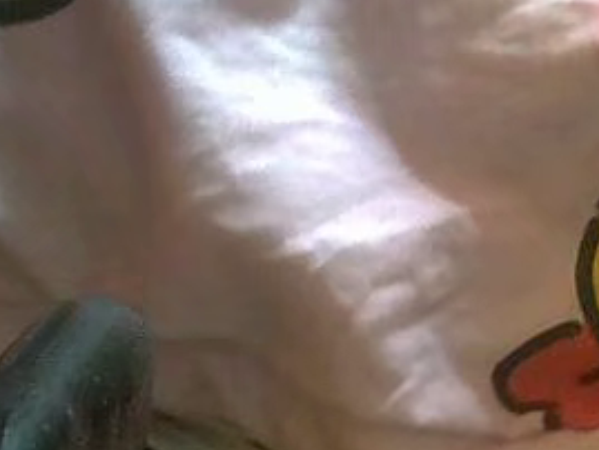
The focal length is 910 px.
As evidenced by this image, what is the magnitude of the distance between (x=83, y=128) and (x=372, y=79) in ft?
0.236

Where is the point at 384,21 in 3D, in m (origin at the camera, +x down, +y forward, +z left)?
(-0.048, 0.218, -0.020)

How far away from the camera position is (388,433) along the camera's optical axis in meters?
0.205

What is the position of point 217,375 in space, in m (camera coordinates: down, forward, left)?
(0.040, 0.237, 0.022)

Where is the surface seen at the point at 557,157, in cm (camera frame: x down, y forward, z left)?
(-1.5, 19.9, -5.7)

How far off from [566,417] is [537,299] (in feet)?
0.093

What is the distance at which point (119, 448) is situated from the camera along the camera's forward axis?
0.089 m

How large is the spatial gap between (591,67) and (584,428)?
0.081m

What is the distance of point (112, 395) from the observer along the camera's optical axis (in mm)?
88

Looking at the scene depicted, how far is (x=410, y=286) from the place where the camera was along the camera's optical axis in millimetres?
204

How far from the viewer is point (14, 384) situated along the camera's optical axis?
79mm

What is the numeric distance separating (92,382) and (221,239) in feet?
0.402

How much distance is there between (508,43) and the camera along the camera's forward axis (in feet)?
0.668

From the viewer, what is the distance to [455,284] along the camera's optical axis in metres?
0.205

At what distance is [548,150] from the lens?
0.200m

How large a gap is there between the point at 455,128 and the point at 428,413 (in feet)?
0.215

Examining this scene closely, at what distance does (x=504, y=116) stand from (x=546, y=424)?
71 mm

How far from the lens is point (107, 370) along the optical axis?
0.290 ft
